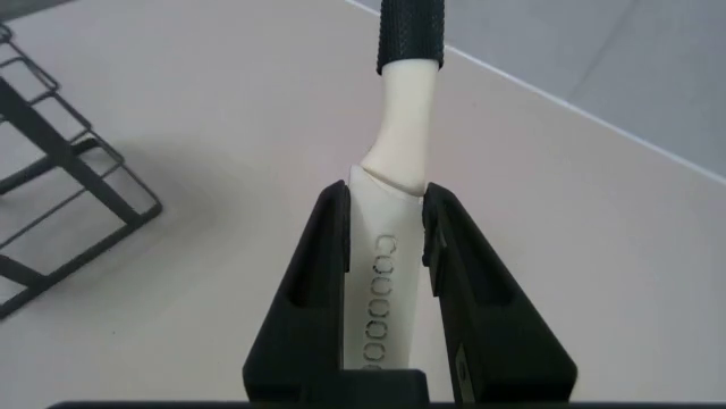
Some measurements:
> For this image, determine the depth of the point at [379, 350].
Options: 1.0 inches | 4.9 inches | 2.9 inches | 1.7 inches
4.9 inches
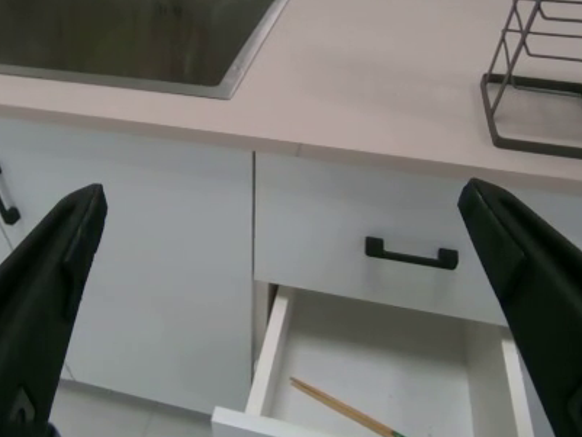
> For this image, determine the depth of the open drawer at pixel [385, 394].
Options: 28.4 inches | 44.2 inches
28.4 inches
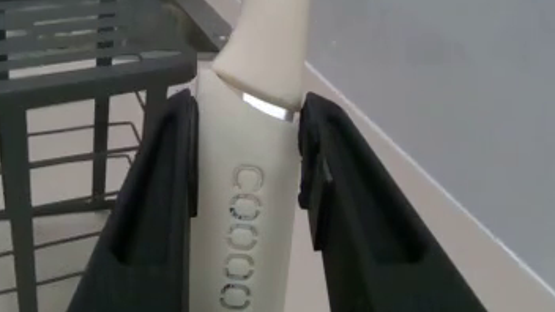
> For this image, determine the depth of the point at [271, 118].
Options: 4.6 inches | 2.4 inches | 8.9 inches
4.6 inches
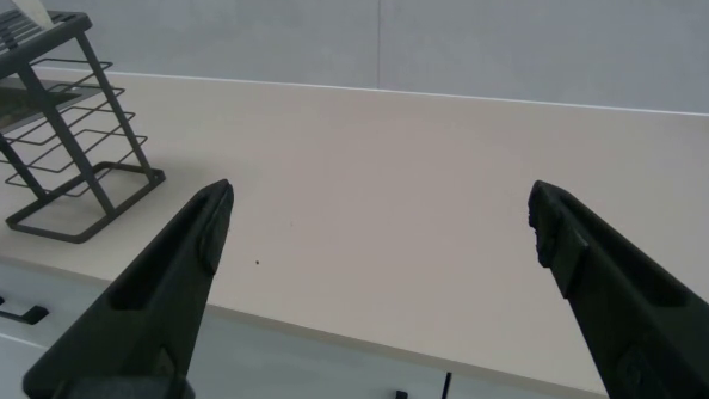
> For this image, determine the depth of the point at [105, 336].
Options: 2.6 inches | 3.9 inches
2.6 inches
